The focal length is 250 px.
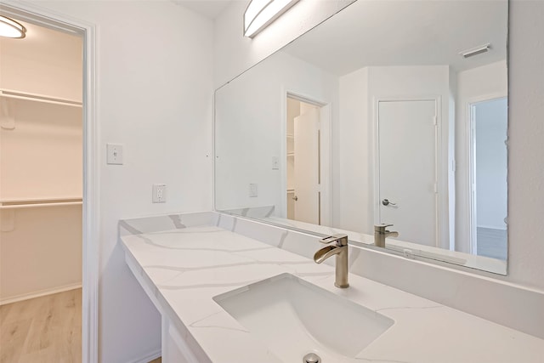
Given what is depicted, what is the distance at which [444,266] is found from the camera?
2.16 ft

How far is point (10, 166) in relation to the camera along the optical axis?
2141 millimetres

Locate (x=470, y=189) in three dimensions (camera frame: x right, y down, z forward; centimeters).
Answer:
(54, 2, 68)

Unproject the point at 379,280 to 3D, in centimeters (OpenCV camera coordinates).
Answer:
(33, 31, 77)

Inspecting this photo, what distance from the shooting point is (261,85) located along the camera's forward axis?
4.63 ft

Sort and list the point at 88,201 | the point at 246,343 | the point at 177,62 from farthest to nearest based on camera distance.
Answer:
the point at 177,62 → the point at 88,201 → the point at 246,343

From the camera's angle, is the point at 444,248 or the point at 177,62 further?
the point at 177,62

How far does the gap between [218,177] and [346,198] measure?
0.98 m

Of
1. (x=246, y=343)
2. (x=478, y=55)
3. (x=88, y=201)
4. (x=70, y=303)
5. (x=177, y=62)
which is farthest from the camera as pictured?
(x=70, y=303)

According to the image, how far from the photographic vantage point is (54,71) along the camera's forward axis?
2365 mm

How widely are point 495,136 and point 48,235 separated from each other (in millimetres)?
3243

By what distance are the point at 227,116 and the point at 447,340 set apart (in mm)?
1511

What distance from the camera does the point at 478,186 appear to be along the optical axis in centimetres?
64

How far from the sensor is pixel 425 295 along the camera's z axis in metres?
0.67

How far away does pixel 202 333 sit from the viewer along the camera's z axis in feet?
1.71

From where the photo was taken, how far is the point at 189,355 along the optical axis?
1.78ft

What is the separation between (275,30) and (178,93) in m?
0.72

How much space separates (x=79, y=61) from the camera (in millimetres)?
2496

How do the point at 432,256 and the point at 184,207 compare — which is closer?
the point at 432,256

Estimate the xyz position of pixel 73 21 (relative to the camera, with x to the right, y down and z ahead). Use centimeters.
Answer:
(-98, -79, 123)

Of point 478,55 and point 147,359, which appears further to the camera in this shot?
point 147,359

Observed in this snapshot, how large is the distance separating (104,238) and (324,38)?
1.45m

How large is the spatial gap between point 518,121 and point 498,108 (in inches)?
2.4
